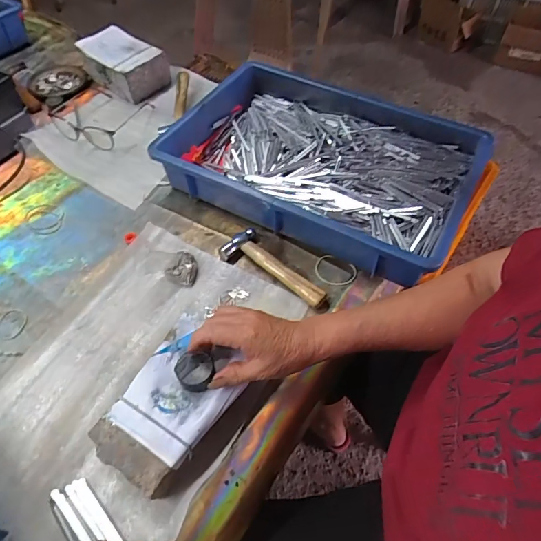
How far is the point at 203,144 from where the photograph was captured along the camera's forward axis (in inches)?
26.14

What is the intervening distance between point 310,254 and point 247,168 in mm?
177

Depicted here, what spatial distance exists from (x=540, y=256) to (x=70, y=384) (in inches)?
18.08

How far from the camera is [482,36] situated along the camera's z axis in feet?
4.930

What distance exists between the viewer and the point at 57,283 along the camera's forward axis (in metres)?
0.548

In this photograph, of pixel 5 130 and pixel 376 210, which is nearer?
pixel 376 210

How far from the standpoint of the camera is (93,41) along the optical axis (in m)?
0.738

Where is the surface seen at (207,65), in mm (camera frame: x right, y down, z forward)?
(-158, -515, 1038)

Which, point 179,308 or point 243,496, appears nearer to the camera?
point 243,496

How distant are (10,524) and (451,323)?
1.476 ft

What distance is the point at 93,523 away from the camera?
38.2cm

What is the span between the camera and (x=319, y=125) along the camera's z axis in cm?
66.0

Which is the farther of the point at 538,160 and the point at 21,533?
the point at 538,160

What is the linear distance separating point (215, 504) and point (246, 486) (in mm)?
35

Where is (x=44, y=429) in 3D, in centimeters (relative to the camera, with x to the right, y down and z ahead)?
(-23.3, 16.3, 42.4)

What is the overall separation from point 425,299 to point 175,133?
424 mm

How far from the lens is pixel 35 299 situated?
53.2 cm

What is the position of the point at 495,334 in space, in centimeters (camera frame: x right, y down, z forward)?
(16.4, 4.7, 29.9)

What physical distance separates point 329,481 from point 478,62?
1525 mm

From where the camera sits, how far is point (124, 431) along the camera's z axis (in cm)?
39.5

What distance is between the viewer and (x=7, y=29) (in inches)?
32.34

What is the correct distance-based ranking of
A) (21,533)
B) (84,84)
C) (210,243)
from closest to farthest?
(21,533) < (210,243) < (84,84)

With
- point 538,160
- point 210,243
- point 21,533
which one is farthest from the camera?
point 538,160
